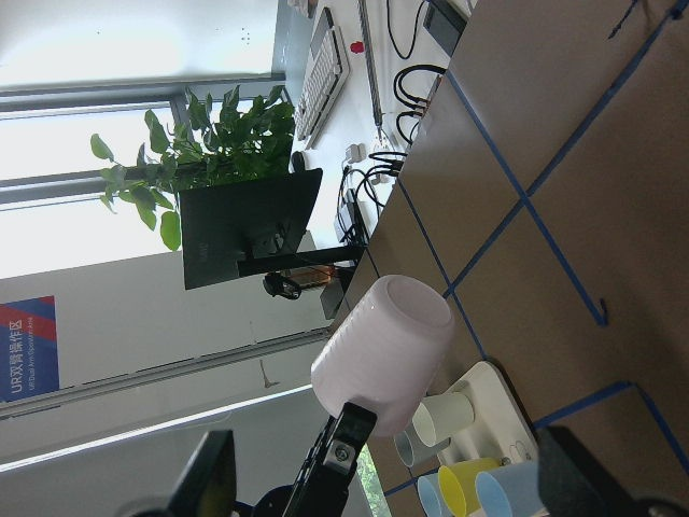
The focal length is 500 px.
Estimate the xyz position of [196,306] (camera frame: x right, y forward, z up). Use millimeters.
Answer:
(-812, 2708, -259)

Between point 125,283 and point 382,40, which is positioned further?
point 125,283

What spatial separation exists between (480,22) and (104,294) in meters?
2.513

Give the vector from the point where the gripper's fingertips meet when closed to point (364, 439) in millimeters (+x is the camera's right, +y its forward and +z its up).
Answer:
(-1, 154, -56)

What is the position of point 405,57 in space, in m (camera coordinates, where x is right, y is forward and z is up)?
(0.113, 0.970, 0.389)

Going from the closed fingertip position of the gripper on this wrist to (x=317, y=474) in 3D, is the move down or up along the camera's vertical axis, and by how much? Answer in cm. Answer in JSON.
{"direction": "down", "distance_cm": 7.6}

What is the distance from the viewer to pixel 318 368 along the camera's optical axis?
0.336 metres

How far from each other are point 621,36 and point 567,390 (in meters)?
0.401

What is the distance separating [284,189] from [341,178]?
0.280 metres

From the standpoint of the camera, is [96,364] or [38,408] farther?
[96,364]

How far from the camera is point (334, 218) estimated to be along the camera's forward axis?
1509 millimetres

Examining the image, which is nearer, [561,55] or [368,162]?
[561,55]

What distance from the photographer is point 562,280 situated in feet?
1.948

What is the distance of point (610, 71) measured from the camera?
484 mm

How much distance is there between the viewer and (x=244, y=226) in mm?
1202

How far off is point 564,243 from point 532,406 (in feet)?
0.806

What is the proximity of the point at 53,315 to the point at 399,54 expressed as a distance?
7.607ft

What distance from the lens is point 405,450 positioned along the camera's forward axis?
0.930 meters

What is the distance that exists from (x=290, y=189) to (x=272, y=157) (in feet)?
6.647

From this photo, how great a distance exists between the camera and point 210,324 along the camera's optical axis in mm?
2669

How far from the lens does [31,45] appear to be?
334.2 cm

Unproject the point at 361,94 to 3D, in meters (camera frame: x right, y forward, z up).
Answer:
(0.034, 1.182, 0.388)

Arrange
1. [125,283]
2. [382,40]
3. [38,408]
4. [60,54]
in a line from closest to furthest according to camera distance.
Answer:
[382,40]
[38,408]
[125,283]
[60,54]

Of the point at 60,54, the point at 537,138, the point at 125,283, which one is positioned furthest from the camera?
the point at 60,54

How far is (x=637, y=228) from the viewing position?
489mm

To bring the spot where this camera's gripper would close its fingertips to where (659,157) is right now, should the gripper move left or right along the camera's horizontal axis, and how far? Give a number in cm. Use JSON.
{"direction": "right", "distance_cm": 27.3}

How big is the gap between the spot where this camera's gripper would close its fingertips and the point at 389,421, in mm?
168
